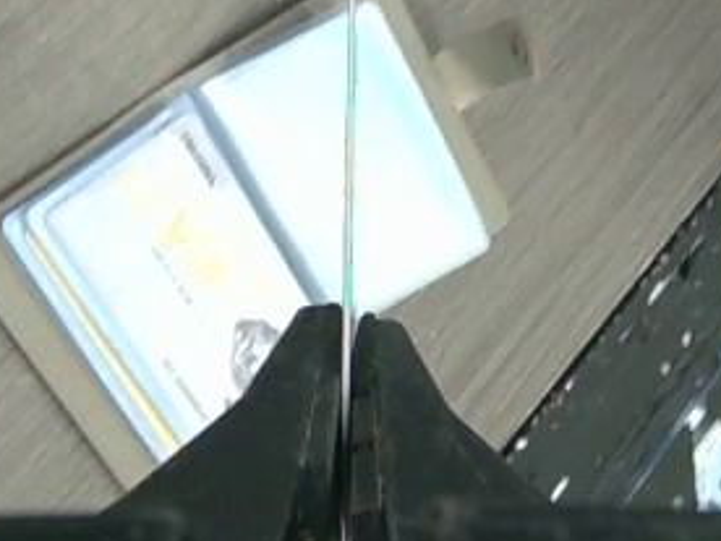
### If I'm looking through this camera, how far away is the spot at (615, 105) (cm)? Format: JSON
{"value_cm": 44.5}

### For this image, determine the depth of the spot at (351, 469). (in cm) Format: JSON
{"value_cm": 9.2}

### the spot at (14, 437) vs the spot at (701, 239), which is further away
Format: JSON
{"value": "spot at (701, 239)"}

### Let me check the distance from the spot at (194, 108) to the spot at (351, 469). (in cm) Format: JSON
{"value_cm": 26.2}

